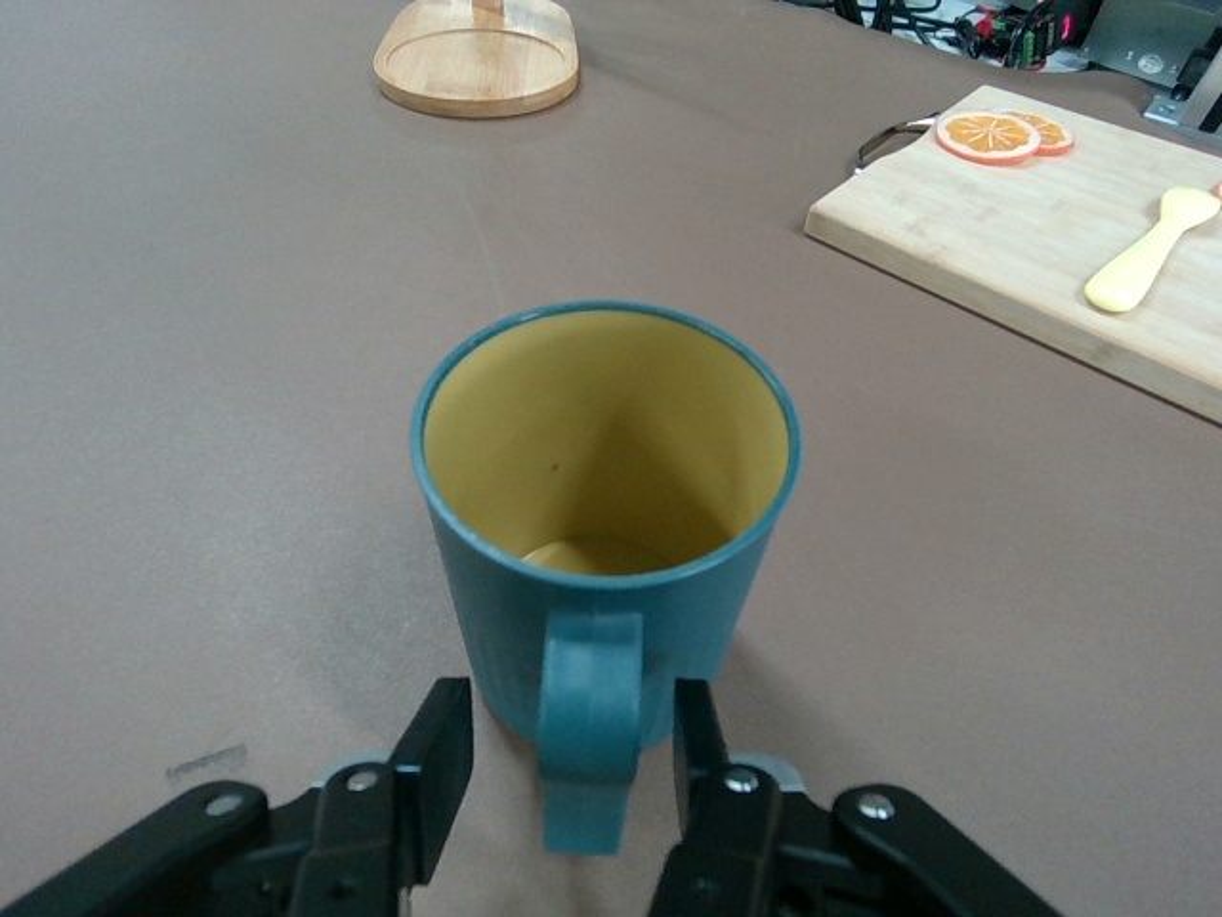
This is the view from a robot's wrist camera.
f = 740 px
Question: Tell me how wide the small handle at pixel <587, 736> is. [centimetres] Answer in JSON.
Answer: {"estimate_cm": 1.7}

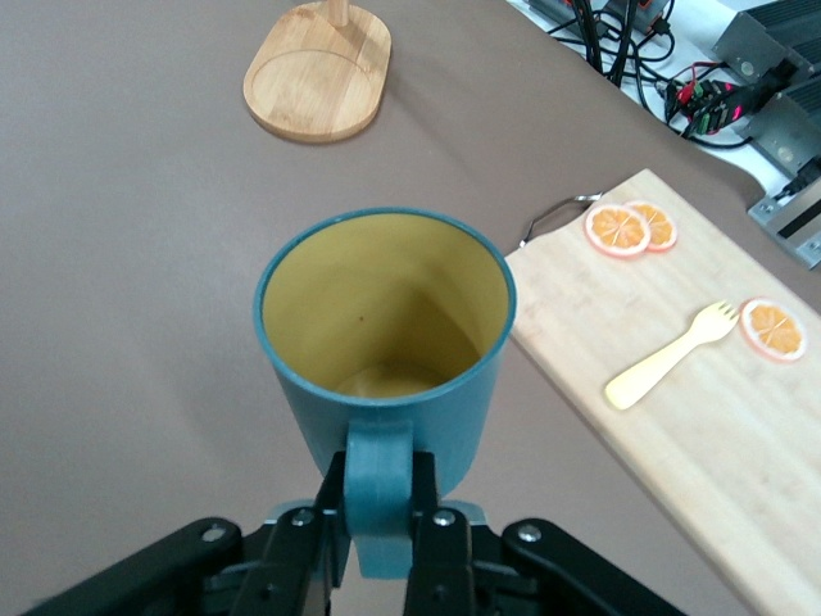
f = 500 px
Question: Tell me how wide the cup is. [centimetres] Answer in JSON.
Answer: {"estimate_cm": 6.9}

